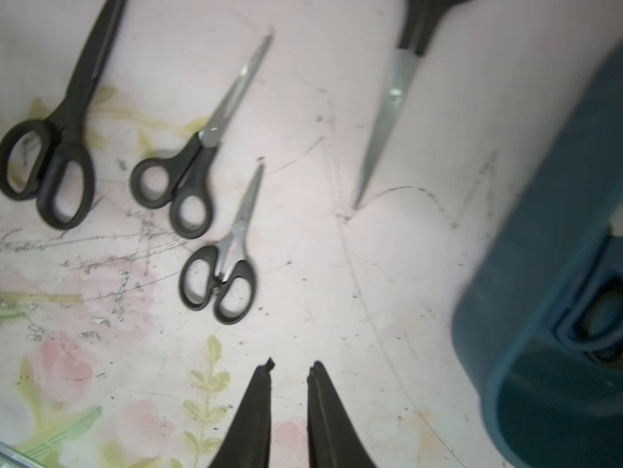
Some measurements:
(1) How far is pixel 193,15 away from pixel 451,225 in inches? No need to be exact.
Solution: 8
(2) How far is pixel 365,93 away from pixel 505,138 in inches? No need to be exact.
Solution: 4
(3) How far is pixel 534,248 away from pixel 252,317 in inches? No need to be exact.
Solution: 7
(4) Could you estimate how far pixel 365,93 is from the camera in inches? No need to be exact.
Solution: 7
